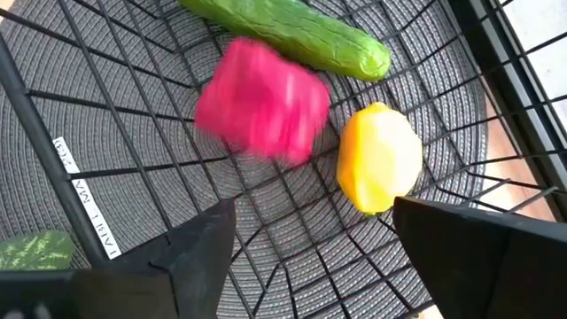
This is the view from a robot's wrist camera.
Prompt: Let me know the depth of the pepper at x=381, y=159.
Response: 0.177 metres

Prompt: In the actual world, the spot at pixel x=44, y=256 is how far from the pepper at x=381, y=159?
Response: 0.220 metres

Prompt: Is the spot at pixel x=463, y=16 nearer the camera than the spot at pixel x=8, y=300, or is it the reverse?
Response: the spot at pixel x=8, y=300

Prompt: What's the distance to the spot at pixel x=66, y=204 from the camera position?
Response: 0.083 metres

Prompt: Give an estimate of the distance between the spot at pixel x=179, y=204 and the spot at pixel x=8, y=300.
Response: 0.180 metres

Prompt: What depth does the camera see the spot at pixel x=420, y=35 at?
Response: 0.219 metres

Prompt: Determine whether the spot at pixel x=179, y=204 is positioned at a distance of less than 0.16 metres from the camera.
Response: no

